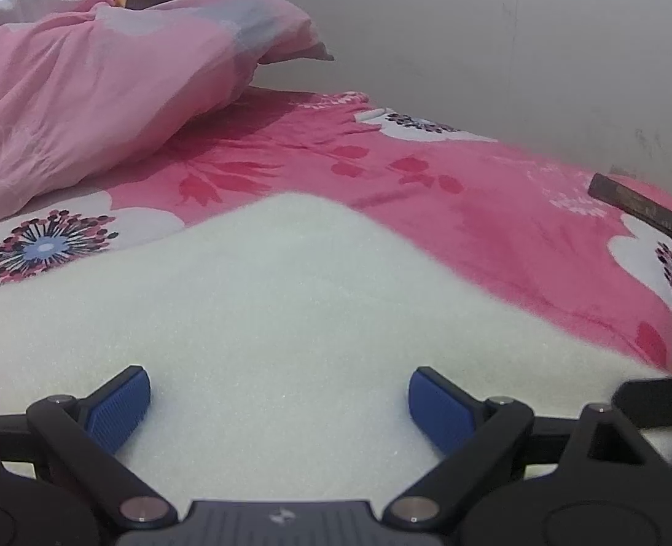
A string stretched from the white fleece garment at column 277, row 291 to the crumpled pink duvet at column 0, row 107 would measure 427 mm.
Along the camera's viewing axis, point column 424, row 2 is 1333 mm out.
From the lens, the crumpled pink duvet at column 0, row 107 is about 368 mm away.
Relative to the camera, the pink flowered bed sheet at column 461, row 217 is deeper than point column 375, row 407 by 281 mm.
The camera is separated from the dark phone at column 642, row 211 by 478 mm.
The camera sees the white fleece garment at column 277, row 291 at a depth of 181 mm.
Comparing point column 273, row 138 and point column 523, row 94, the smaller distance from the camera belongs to point column 273, row 138.
